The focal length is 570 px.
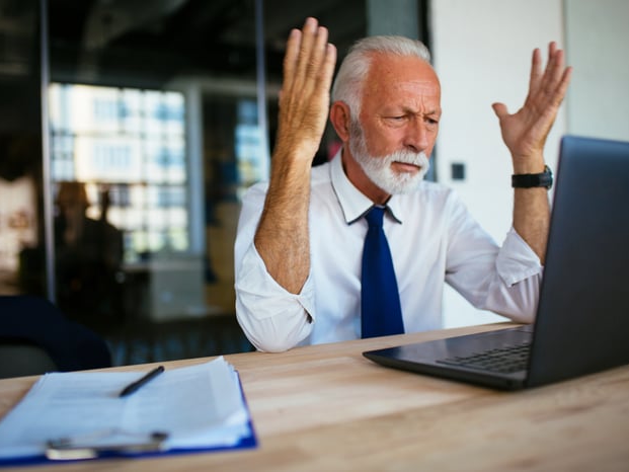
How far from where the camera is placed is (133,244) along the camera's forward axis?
7.53m

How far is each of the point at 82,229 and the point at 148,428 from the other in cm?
658

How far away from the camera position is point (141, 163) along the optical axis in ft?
26.5

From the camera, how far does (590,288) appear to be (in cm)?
70

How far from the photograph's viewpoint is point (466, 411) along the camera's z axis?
66 centimetres

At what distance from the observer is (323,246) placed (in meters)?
1.57

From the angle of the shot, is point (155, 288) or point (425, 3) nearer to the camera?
point (425, 3)

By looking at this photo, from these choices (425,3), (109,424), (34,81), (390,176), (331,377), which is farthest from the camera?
(34,81)

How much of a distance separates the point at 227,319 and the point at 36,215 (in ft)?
8.34

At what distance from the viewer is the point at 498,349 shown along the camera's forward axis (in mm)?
948

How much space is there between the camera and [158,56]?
26.5ft

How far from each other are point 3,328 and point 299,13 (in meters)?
6.65

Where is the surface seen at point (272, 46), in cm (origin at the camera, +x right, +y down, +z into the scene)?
(-59, -270, 817)

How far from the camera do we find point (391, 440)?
58 centimetres

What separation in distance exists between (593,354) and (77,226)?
670 centimetres

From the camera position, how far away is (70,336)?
1196mm

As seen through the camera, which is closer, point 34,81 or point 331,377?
point 331,377

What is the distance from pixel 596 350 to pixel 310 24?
800 millimetres

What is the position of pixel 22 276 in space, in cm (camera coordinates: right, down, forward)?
(-321, 44, 634)

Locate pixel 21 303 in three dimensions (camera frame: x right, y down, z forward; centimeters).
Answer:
(-60, 14, 119)

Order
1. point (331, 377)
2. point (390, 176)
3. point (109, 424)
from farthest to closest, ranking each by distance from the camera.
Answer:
point (390, 176) > point (331, 377) > point (109, 424)

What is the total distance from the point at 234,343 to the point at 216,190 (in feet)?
9.95

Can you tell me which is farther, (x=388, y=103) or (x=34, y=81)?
(x=34, y=81)
